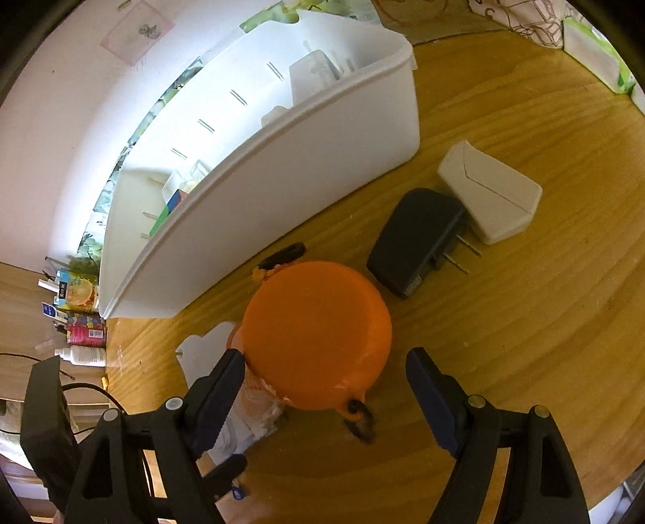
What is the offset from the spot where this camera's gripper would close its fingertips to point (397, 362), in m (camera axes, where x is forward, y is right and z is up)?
(0.003, 0.039, -0.007)

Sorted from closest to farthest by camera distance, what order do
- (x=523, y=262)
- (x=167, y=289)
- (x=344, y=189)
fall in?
(x=523, y=262) → (x=344, y=189) → (x=167, y=289)

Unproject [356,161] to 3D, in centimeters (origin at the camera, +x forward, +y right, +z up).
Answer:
(12.4, 1.6, 6.7)

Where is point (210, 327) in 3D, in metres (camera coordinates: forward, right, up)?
(0.202, -0.104, -0.038)

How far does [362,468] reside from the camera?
126 mm

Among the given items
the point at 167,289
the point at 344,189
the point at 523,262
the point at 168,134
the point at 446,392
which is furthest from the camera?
the point at 168,134

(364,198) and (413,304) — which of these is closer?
(413,304)

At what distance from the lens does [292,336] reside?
0.108 m

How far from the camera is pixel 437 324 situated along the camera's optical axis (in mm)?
126

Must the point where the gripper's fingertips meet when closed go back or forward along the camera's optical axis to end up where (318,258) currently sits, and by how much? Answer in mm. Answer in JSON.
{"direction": "forward", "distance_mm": 36}

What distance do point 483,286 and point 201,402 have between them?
0.468 feet

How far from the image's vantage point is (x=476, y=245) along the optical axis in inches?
4.83

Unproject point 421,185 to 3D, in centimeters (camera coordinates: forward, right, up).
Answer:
(14.2, 6.0, 6.4)

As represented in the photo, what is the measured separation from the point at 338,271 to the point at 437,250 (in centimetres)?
4.9

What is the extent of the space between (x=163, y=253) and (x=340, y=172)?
11.4 cm

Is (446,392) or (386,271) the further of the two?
(386,271)

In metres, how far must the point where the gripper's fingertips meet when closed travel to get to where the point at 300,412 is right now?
0.057

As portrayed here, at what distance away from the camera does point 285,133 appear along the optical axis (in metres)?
0.089

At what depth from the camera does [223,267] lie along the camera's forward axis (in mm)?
176

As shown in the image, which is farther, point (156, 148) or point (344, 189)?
point (156, 148)

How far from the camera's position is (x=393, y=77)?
73mm

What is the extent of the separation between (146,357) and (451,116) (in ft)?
1.377

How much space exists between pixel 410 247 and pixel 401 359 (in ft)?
0.203

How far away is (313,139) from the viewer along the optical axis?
9.8 centimetres

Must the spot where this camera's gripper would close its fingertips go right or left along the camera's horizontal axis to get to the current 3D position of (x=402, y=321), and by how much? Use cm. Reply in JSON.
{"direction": "right", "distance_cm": 4.2}

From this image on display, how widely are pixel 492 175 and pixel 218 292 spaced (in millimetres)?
218

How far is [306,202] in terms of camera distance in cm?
14.5
